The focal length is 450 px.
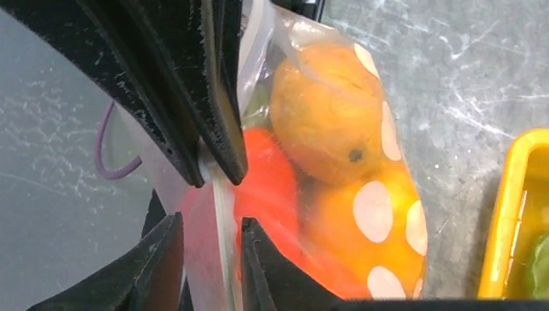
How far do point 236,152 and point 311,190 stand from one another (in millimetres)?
69

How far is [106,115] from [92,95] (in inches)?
1.48

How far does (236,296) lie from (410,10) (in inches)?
13.36

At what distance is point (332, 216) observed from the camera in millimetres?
204

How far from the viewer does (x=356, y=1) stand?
42.9 centimetres

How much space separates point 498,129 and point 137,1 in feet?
1.10

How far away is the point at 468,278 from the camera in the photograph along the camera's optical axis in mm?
338

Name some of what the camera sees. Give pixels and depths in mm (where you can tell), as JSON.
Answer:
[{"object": "zipper", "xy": [228, 266], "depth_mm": 147}, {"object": "orange pumpkin", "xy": [325, 110], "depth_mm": 201}, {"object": "red tomato", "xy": [268, 189]}]

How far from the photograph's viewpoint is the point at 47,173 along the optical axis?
1.539 ft

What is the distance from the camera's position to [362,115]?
0.20 meters

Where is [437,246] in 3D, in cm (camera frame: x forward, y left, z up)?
(34.9, -12.0, -6.8)

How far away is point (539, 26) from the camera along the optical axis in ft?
1.24

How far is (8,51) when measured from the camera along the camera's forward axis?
0.54 meters

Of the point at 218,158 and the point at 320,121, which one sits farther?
the point at 320,121

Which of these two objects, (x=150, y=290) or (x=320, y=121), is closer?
(x=150, y=290)

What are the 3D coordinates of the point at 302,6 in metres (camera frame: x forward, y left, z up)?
(0.436, -0.024, 0.140)

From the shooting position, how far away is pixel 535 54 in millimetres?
371

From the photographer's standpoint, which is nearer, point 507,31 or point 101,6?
point 101,6
